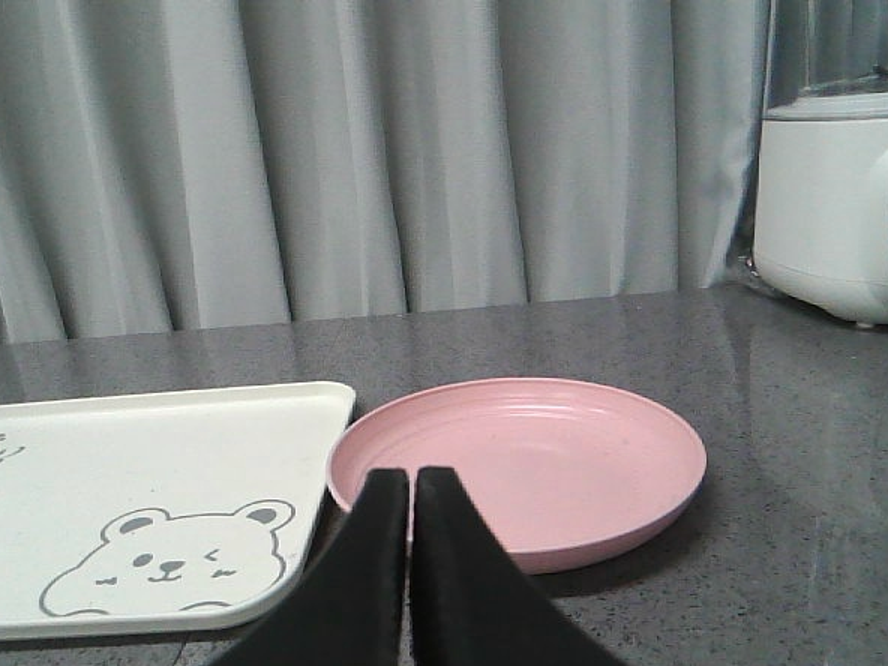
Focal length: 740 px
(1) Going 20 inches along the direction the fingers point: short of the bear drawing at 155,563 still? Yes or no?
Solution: No
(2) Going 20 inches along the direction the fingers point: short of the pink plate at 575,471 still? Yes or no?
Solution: No
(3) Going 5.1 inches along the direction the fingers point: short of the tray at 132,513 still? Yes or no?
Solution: Yes
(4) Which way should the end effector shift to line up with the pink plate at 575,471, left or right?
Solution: Right
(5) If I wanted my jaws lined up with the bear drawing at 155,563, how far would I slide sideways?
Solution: Left 12.6 centimetres
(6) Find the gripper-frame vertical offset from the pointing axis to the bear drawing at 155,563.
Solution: Down 16.7 centimetres
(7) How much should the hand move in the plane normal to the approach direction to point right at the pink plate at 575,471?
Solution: Right 9.3 centimetres, down 14.7 centimetres
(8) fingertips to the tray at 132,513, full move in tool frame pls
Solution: Left 15.5 centimetres, down 17.4 centimetres, forward 25.8 centimetres
